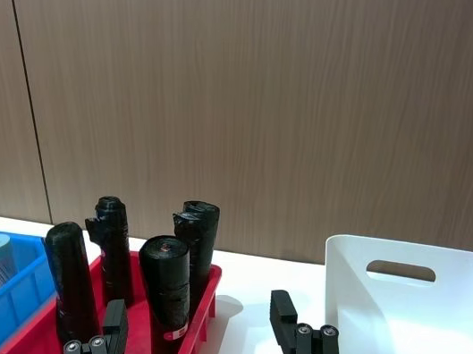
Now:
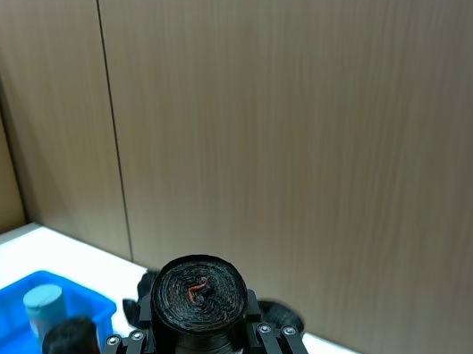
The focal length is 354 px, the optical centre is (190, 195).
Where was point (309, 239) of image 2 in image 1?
[207, 177]
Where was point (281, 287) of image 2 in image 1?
hidden
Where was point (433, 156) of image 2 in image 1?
[280, 111]
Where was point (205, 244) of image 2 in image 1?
[124, 195]
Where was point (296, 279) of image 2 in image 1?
hidden
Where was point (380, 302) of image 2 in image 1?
[256, 214]
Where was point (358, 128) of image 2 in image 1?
[236, 94]
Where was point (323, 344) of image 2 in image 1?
[221, 254]
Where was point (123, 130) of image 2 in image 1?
[41, 102]
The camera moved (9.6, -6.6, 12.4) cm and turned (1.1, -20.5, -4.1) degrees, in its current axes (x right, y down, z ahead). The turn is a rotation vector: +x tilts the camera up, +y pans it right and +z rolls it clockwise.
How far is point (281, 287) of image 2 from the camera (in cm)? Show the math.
Same point in image 1: hidden, so can't triangulate
Depth by eye ≈ 48.9 cm
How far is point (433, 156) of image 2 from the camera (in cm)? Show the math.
Same point in image 1: (280, 111)
Lens distortion: small
Without the rotation = (280, 111) rotated by (-1.1, 20.5, 4.1) degrees = (442, 116)
Parallax in y = 116 - 156 = -40 px
Pixels from centre = 116 - 195 = -79 px
Depth = (focal length · move down - pixels from centre · move ahead) / parallax = (354 · (-6.6) - (-79) · 12.4) / (-40) = (-2336.4 - (-979.6)) / (-40) = -1356.8 / (-40) = 33.9 cm
